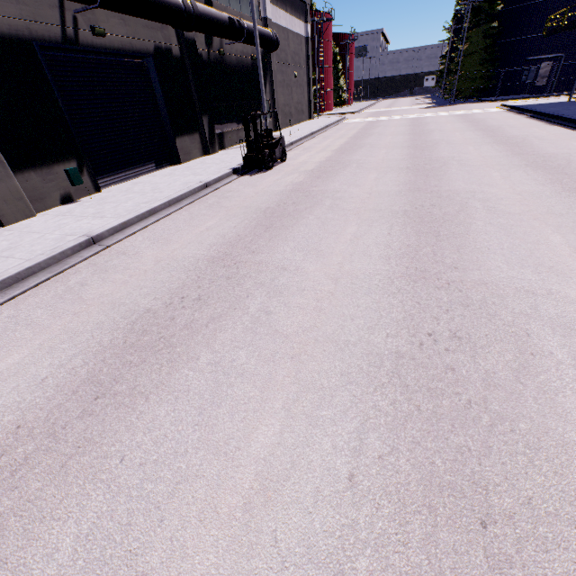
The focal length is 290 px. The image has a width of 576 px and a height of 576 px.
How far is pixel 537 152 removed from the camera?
11.1 metres

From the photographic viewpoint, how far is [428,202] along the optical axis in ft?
25.0

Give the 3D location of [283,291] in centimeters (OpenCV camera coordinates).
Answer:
(-8, 5, 471)

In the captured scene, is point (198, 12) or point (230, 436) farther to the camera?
point (198, 12)

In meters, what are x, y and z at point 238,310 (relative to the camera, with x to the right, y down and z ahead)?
(-0.74, 0.35, 4.37)

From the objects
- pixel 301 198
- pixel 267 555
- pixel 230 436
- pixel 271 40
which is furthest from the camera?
pixel 271 40

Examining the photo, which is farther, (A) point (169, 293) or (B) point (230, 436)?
(A) point (169, 293)

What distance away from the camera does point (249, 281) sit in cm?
507

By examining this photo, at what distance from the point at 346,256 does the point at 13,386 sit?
17.1 feet

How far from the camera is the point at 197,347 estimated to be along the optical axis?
12.4ft

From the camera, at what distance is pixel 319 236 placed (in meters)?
6.41

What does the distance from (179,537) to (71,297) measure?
15.2ft

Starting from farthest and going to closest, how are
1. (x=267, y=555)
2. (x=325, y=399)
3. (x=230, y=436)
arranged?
(x=325, y=399) → (x=230, y=436) → (x=267, y=555)

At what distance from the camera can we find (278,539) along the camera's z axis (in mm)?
2057

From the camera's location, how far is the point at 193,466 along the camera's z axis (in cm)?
253

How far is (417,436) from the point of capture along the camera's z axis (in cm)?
257

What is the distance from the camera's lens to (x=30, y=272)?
5840 mm

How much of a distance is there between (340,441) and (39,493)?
2.63 meters

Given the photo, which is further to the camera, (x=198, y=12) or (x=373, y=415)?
(x=198, y=12)

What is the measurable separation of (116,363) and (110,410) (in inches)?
29.4

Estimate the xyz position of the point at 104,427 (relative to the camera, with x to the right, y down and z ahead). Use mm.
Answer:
(-1859, 1421, 2924)

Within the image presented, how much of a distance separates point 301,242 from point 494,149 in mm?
11505

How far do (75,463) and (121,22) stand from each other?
15233 millimetres
